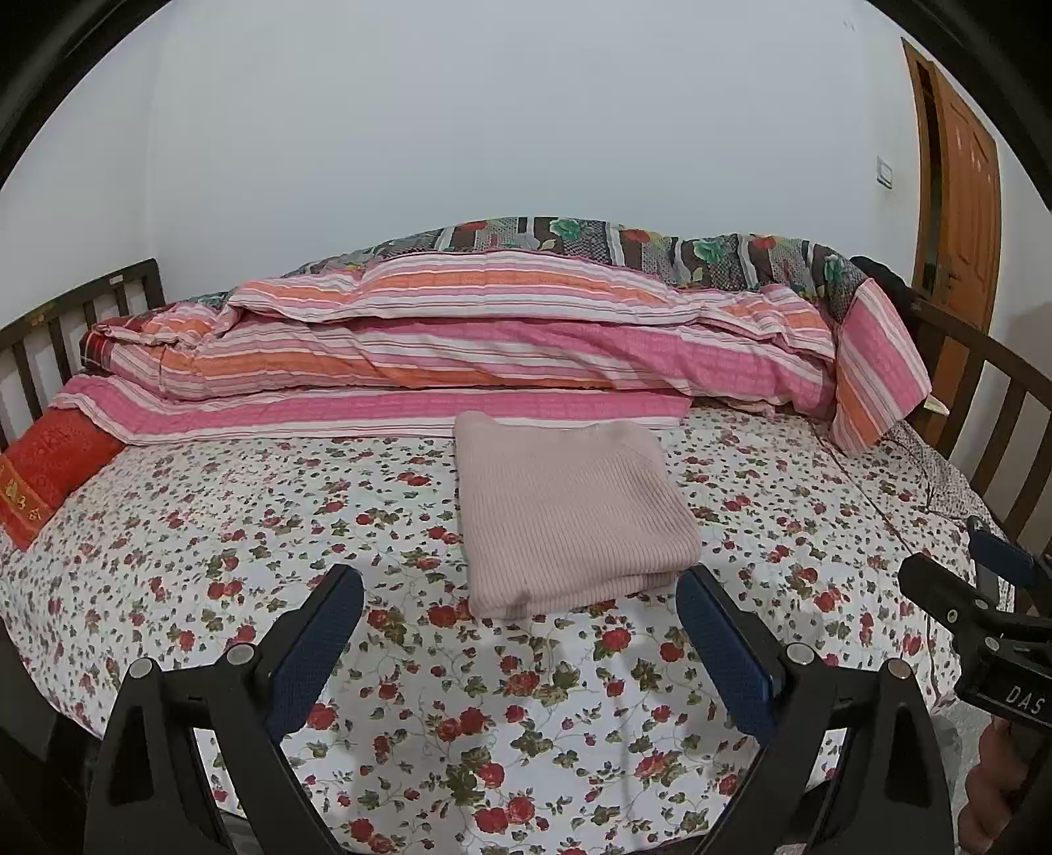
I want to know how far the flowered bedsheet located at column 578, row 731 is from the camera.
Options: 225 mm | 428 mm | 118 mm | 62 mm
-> 225 mm
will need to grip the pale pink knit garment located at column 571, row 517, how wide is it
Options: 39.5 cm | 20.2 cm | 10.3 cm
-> 20.2 cm
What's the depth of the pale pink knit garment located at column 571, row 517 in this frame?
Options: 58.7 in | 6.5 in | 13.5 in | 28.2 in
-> 13.5 in
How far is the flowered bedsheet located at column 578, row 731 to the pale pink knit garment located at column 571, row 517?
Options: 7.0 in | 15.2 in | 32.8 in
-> 7.0 in
